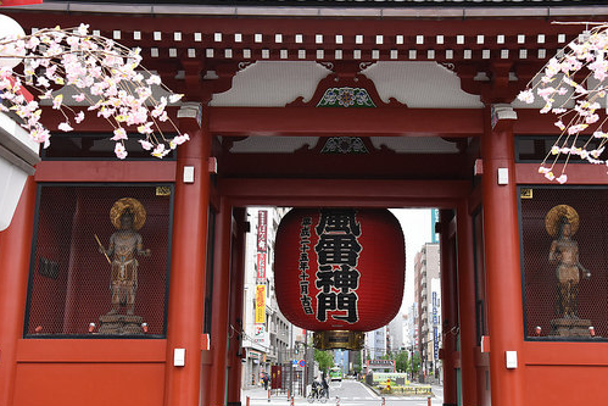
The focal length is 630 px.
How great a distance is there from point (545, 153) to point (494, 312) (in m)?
2.28

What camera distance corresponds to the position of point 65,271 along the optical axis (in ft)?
30.4

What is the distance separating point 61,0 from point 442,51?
438cm

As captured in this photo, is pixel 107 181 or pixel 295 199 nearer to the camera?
pixel 107 181

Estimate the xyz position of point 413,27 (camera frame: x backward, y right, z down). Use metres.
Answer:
(-6.91, 1.22, -1.96)

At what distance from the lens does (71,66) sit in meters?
4.10

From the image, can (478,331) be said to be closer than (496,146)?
No

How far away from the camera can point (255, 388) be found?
168 ft

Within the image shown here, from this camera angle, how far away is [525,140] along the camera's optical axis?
321 inches

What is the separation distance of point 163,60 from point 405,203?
4.59 meters

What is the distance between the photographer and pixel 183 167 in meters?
8.01

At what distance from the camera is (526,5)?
266 inches

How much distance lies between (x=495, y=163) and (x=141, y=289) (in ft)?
16.8

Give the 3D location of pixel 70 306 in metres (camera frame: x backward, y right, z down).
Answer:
(-9.17, -3.32, 1.47)

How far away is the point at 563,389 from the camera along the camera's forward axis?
24.3 feet

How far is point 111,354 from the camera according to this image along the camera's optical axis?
25.2 feet

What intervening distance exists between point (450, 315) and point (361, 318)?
103 inches

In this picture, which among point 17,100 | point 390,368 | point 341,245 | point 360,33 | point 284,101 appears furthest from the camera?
point 390,368

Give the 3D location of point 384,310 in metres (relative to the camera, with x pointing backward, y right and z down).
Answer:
(-9.89, 1.27, 1.68)

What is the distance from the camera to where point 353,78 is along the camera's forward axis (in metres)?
7.94

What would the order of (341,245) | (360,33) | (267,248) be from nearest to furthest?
(360,33) < (341,245) < (267,248)

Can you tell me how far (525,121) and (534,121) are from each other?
4.4 inches
